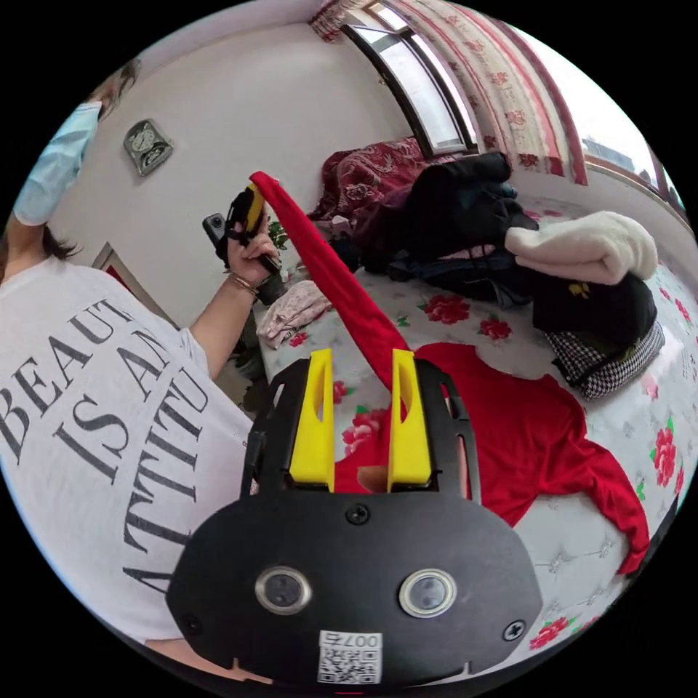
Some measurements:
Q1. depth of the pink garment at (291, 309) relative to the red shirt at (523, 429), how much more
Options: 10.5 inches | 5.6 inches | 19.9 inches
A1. 19.9 inches

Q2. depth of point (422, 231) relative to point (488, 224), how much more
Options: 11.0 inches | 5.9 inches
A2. 5.9 inches

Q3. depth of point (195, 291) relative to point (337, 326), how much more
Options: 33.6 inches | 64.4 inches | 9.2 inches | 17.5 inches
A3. 17.5 inches

